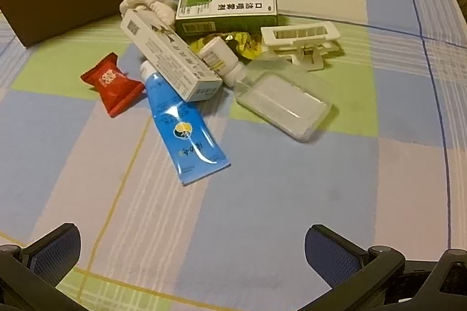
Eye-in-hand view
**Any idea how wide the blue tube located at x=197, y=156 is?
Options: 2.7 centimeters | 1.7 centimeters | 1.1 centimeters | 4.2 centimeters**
4.2 centimeters

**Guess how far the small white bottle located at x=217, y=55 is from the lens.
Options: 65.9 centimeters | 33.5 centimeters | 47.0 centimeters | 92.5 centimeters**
33.5 centimeters

